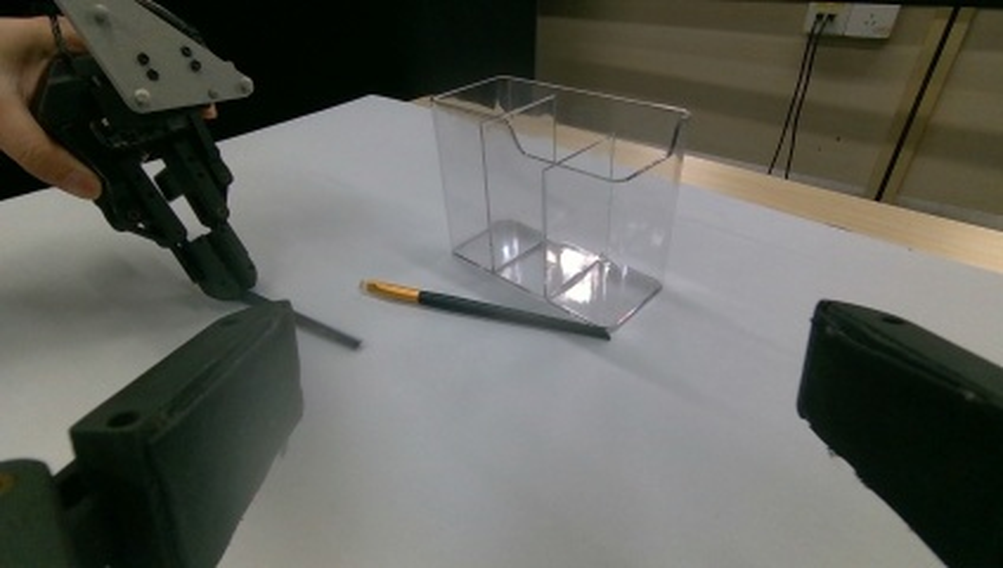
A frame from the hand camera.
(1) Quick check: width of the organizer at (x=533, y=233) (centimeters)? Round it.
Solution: Probably around 13 cm.
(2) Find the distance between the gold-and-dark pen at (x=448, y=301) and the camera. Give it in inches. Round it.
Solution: The depth is 11 in.
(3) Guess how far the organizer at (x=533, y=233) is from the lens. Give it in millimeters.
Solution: Close to 270 mm.
